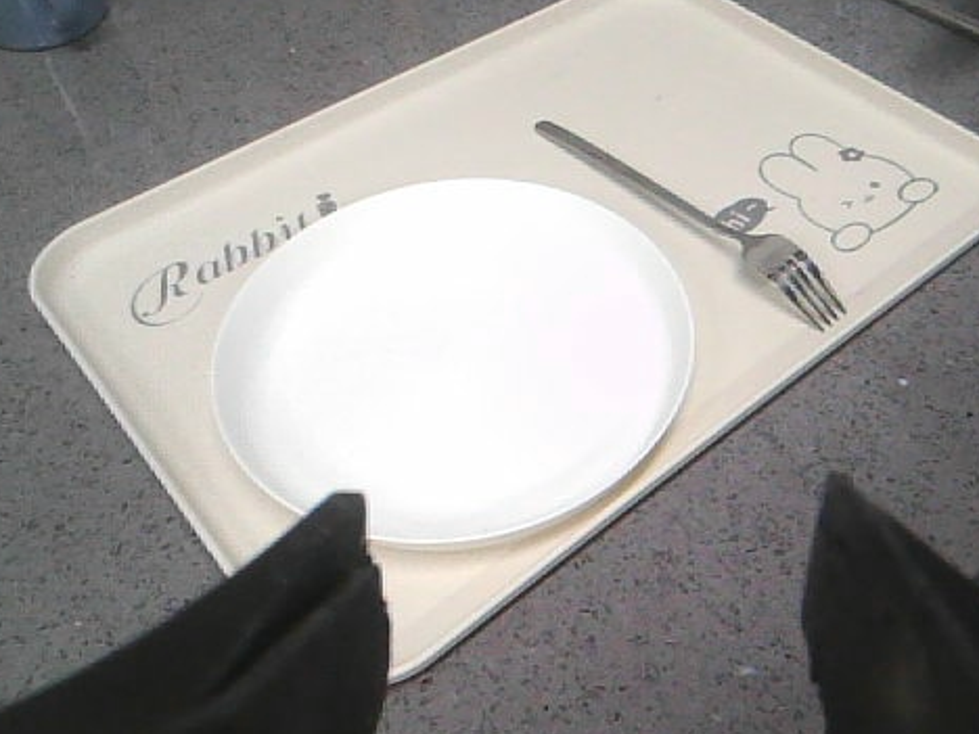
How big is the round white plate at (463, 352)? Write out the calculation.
Actual size ≈ 18.1 cm
Opposite edges: (214, 363), (691, 363)
Size in the image = 691 - 214 = 477 px
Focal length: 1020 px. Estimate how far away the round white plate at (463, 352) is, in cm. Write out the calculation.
Distance from the camera = focal length × actual size / size in the image = 1020 × 18.1 / 477 = 38.7 cm
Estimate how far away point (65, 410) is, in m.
0.400
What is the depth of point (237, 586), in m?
0.089
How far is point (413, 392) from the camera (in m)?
0.397
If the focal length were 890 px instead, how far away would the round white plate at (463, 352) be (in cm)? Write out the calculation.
Distance from the camera = focal length × actual size / size in the image = 890 × 18.1 / 477 = 33.8 cm
